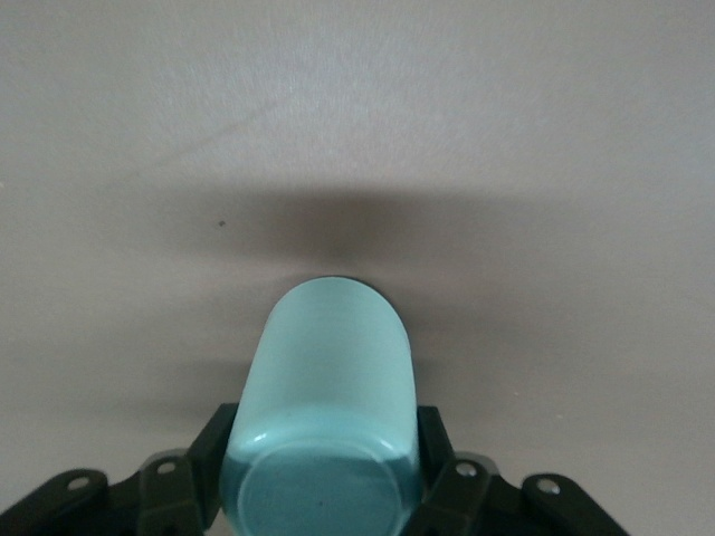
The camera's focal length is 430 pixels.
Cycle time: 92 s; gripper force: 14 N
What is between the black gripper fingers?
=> A smooth, rounded object is between the black gripper fingers.
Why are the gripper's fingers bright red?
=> The gripper's fingers are not red; they are black.
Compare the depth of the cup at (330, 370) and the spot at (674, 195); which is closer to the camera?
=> the cup at (330, 370)
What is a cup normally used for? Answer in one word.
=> Drinking
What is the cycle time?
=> The cycle time is 92 s.
